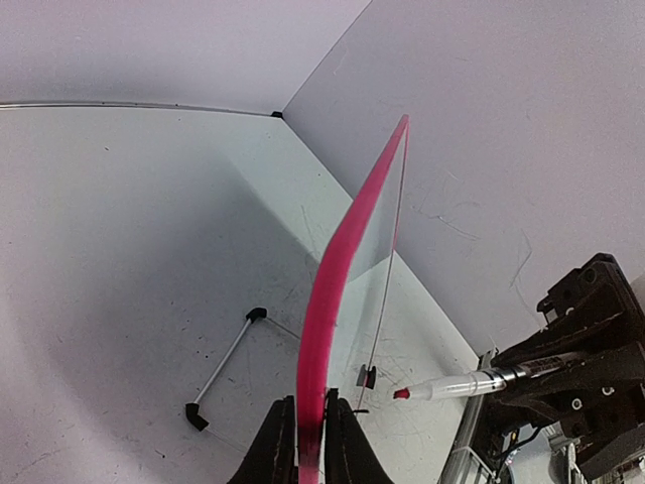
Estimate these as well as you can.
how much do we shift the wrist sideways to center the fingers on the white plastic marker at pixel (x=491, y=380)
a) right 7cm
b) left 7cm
a
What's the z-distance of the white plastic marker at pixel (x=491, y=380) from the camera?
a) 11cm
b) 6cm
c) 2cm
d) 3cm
a
